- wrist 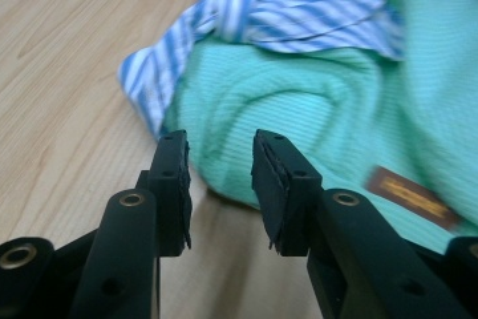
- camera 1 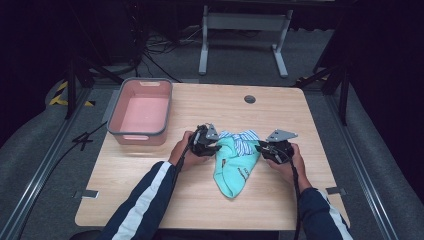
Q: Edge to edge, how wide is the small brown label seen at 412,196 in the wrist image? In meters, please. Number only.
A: 0.010
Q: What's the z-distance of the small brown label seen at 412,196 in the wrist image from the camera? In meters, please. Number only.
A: 0.103
